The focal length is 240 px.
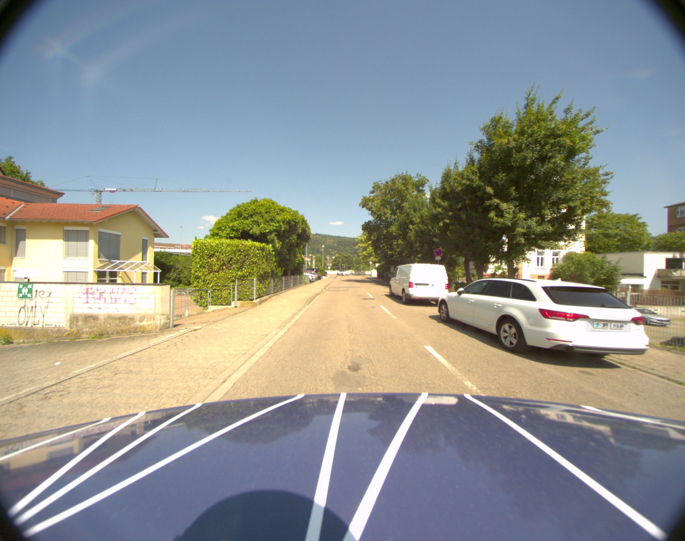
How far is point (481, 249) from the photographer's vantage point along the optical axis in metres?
11.5

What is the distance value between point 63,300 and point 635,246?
289ft

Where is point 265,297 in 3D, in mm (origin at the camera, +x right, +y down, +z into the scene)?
(-3940, 1238, 12043)

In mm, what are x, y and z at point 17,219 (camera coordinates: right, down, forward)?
(-24222, -3975, 17878)

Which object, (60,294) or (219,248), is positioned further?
(219,248)

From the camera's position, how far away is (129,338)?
5.93 meters

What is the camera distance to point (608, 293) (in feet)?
89.4

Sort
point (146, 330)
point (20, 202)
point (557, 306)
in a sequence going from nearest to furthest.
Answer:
point (557, 306), point (146, 330), point (20, 202)

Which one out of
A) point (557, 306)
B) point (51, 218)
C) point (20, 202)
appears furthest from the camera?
point (20, 202)

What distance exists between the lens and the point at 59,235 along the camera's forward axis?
60.7ft

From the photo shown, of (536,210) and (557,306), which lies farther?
(536,210)

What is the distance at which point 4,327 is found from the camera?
5.97m

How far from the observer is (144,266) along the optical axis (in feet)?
63.6

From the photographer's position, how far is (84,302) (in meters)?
5.98

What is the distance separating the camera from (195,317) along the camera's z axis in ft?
33.2

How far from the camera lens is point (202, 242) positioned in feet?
34.8

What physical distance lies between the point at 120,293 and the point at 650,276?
158ft

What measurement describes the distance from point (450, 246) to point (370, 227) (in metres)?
18.3

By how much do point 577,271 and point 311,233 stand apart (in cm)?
3171

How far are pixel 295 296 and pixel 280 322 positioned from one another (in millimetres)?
6553

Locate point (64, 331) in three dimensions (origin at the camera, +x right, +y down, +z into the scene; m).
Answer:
(-6.92, 1.44, 5.95)

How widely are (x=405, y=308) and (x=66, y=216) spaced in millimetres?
26382

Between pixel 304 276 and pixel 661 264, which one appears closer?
pixel 304 276
